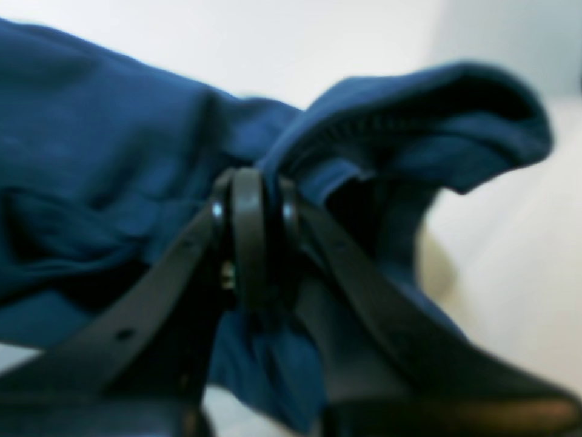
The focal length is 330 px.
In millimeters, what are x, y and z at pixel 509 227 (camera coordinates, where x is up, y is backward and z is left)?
(-7, -297, -185)

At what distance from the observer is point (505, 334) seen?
12.18 inches

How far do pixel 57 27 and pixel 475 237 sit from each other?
322mm

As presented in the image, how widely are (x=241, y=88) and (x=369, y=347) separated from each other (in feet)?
0.608

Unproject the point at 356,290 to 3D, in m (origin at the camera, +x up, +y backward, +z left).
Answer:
(-0.015, -0.069, -0.013)

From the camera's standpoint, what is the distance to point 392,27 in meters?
0.237

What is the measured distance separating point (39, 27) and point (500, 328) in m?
0.396

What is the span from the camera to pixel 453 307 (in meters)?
0.285

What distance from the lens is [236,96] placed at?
20.0 cm

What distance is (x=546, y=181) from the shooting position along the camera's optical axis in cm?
30.5

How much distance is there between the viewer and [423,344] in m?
0.057

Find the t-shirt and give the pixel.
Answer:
(29, 152)

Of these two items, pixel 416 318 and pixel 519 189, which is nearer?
pixel 416 318

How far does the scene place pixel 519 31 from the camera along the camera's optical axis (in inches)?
10.85

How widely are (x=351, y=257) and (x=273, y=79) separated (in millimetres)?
168

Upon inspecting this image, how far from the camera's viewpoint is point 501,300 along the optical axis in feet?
0.992

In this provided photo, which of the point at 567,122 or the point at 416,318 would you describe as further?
the point at 567,122

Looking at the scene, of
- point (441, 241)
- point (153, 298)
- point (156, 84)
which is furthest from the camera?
point (441, 241)
